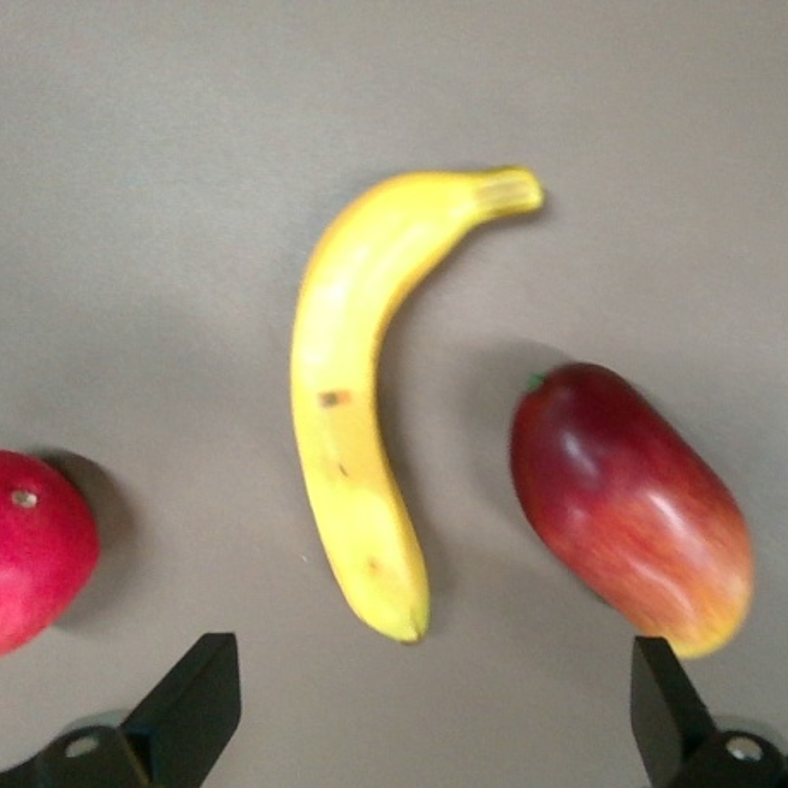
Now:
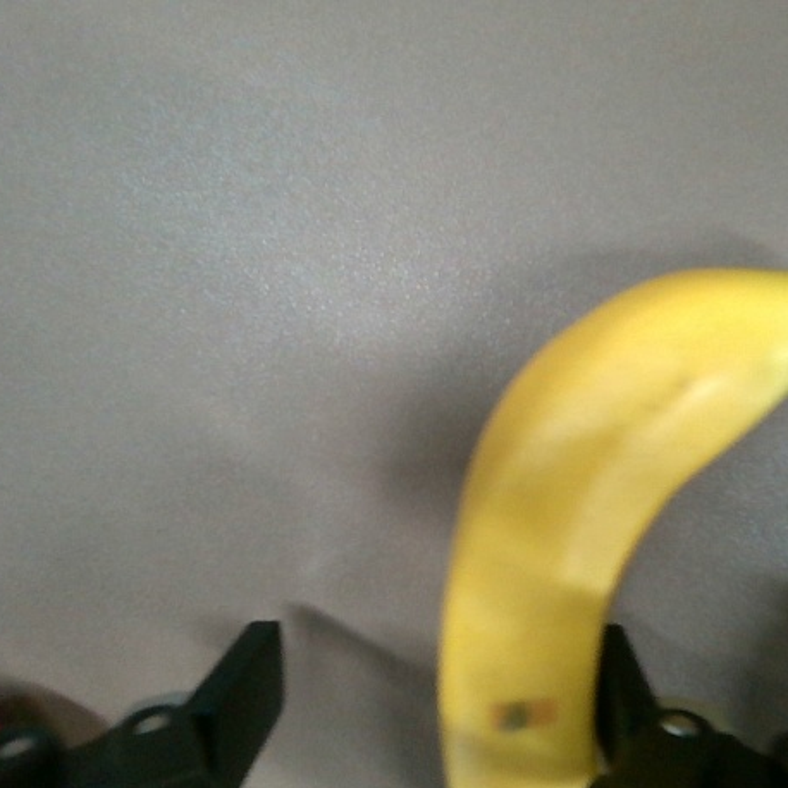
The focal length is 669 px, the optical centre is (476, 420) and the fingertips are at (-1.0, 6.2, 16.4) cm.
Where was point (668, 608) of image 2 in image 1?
[420, 368]
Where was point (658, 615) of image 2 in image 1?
[415, 372]
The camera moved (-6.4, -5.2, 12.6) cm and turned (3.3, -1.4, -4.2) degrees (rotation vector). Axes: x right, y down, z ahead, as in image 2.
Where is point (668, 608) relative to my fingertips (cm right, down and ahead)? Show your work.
Match in image 1: (420, 368)
Lens distortion: small
Corrected for the turn = (420, 368) rotated by (-3.3, 1.4, 4.2) degrees = (439, 403)
Disparity in x = 439 - 668 = -229 px
Pixels from centre = 439 - 476 = -37 px
Depth = (focal length · move right - pixels from centre · move ahead) / disparity = (669 · (-6.4) - (-37) · 12.6) / (-229) = (-4281.6 - (-466.2)) / (-229) = -3815.4 / (-229) = 16.7 cm
Right of the camera = (x - centre x) · depth / focal length = (668 - 476) · 16.7 / 669 = 4.8 cm
Down from the camera = (y - centre y) · depth / focal length = (608 - 420) · 16.7 / 669 = 4.7 cm
Offset = (right, down, depth) - fingertips = (4.8, 4.7, 16.7) - (-1.0, 6.2, 16.4) = (5.8, -1.5, 0.3) cm
Between the fingers? no
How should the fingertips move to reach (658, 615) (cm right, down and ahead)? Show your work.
Match in image 1: (415, 372)
Lens distortion: small
Corrected for the turn = (415, 372) rotated by (-3.3, 1.4, 4.2) degrees = (434, 407)
Disparity in x = 434 - 658 = -224 px
Pixels from centre = 434 - 476 = -42 px
Depth = (focal length · move right - pixels from centre · move ahead) / disparity = (669 · (-6.4) - (-42) · 12.6) / (-224) = (-4281.6 - (-529.2)) / (-224) = -3752.4 / (-224) = 16.8 cm
Right of the camera = (x - centre x) · depth / focal length = (658 - 476) · 16.8 / 669 = 4.6 cm
Down from the camera = (y - centre y) · depth / focal length = (615 - 420) · 16.8 / 669 = 4.9 cm
Offset = (right, down, depth) - fingertips = (4.6, 4.9, 16.8) - (-1.0, 6.2, 16.4) = (5.6, -1.3, 0.4) cm
Between the fingers? no
